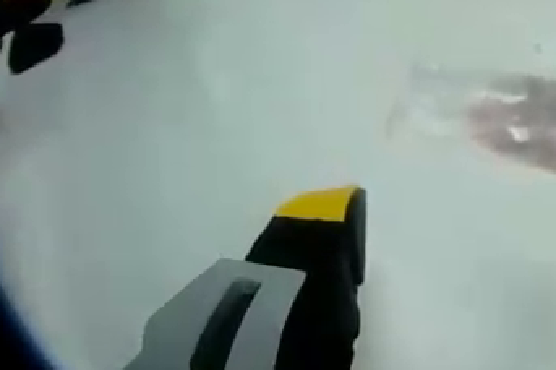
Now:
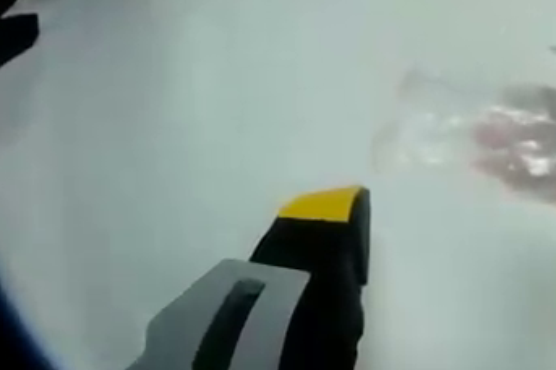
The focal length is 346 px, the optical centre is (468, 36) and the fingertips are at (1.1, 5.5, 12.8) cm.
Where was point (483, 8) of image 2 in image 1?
[478, 16]
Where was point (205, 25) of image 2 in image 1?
[215, 37]
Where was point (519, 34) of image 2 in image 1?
[509, 36]
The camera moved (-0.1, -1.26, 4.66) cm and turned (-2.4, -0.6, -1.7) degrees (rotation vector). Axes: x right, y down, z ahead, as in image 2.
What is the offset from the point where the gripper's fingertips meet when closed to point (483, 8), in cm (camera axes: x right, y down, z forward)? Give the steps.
Match in image 1: (478, 16)
Lens distortion: small
With the camera's turn undone = (478, 16) rotated by (2.4, 0.6, 1.7) degrees = (482, 2)
Parallax in y = 2 - 8 = -6 px, too small to triangulate
Estimated depth ≈ 36.5 cm
Right of the camera = (x - centre x) · depth / focal length = (483 - 468) · 36.5 / 346 = 1.6 cm
Down from the camera = (y - centre y) · depth / focal length = (8 - 36) · 36.5 / 346 = -3.0 cm
Offset = (right, down, depth) - fingertips = (1.6, -3.0, 36.5) - (1.1, 5.5, 12.8) = (0.5, -8.5, 23.7) cm
Would the fingertips close on that exact spot? no
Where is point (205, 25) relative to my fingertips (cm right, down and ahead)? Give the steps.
Match in image 1: (215, 37)
Lens distortion: too large to triangulate
Estimated depth ≈ 23.4 cm
Right of the camera ≈ -22.8 cm
Down from the camera ≈ -1.0 cm
Offset = (right, down, depth) - fingertips = (-22.8, -1.0, 23.4) - (1.1, 5.5, 12.8) = (-23.9, -6.5, 10.6) cm
Would the fingertips close on that exact spot? no
